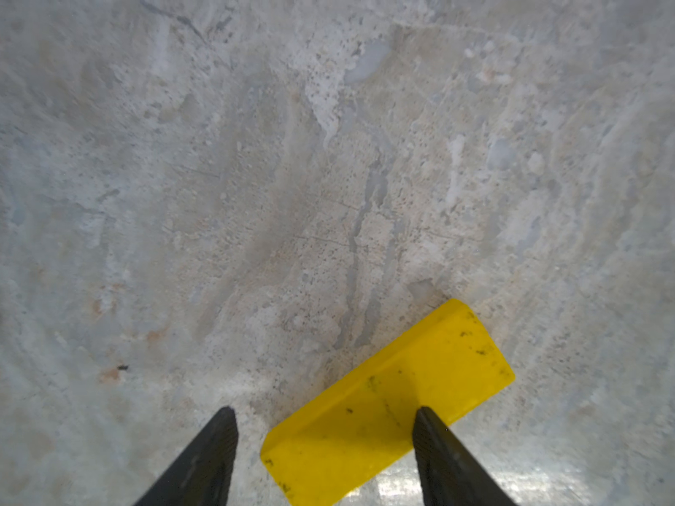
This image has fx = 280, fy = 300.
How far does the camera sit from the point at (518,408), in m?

0.111 m

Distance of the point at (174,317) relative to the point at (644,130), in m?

0.190 m

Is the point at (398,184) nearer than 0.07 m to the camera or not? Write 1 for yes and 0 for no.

0

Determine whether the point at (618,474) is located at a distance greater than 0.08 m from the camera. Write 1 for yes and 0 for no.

1

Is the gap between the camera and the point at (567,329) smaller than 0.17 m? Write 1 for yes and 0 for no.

1

